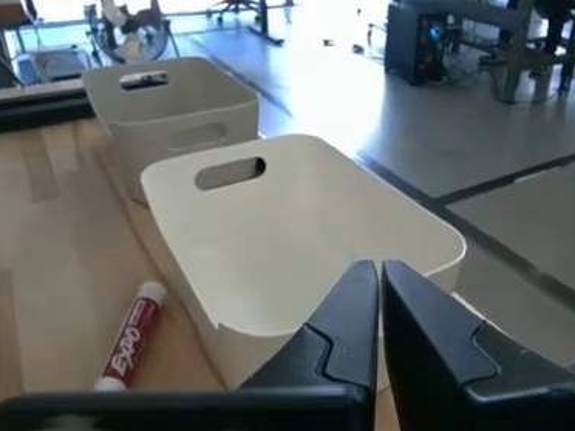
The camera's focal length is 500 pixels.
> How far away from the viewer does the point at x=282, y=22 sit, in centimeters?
It's roughly 482.8 cm from the lens.
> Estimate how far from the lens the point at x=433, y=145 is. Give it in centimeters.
248.6 cm from the camera.
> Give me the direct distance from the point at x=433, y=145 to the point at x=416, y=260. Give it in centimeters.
231.0 cm
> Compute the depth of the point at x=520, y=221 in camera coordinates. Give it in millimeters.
Approximately 1868 mm.
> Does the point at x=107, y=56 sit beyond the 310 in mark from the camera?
no
